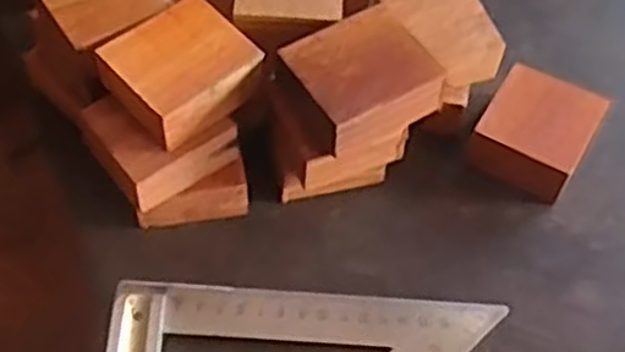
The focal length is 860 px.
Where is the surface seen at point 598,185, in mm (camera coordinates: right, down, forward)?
(157, 5, 476)

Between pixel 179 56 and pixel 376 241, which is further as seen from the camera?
pixel 376 241

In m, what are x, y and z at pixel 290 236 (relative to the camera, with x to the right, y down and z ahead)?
(-0.012, 0.032, 0.449)

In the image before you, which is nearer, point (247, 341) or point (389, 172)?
point (247, 341)

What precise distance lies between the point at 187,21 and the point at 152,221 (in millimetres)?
106

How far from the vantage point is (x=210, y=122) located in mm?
418

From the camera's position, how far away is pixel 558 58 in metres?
0.528

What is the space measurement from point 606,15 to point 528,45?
6.0cm

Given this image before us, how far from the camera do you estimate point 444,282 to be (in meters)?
0.444

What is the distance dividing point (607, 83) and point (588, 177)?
0.069m

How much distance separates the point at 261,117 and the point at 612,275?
0.663ft

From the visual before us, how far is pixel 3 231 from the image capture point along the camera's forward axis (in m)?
1.353

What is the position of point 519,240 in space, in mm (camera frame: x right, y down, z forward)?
(110, 34, 462)

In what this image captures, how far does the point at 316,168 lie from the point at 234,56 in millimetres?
67

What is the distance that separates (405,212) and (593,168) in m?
0.109

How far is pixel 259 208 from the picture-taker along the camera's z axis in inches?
18.22

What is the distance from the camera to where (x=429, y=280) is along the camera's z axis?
445 millimetres

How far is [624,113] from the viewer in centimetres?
50.1

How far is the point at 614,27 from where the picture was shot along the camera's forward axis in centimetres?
54.6

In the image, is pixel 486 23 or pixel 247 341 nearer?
pixel 247 341

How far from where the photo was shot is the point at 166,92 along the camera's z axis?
15.59 inches
